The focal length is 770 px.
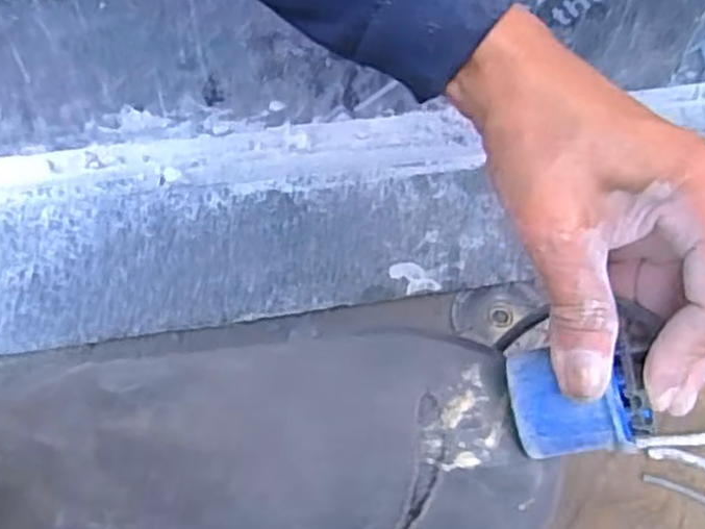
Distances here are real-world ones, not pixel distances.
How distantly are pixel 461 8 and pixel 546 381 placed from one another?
0.477ft

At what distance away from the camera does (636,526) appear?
746mm

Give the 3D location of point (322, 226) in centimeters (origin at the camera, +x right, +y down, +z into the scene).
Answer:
(-3.3, -4.2, 84.7)

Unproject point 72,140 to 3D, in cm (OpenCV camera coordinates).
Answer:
(-29.9, -13.3, 82.6)

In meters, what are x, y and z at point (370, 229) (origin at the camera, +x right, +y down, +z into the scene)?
(0.020, -0.039, 0.856)

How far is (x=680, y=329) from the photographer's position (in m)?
0.269

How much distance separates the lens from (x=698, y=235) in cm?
26.5

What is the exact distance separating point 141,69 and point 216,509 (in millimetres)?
551

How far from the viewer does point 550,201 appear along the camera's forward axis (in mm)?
273

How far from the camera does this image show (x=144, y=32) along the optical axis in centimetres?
72.4

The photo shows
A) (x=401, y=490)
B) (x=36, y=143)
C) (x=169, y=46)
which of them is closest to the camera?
(x=401, y=490)

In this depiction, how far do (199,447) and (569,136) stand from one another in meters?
0.193

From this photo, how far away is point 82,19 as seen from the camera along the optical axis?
701 millimetres

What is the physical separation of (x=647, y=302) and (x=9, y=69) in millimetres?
637

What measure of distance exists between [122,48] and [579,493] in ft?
2.033

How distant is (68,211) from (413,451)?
605 mm

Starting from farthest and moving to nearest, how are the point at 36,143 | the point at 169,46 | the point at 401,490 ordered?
the point at 36,143
the point at 169,46
the point at 401,490

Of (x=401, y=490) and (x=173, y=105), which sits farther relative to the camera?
(x=173, y=105)

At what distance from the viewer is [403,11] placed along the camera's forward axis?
0.973ft

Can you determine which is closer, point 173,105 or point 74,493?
point 74,493

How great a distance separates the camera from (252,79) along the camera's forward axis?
79.4cm

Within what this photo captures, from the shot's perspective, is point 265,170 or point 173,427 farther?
point 265,170

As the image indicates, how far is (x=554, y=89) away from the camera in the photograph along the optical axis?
11.24 inches
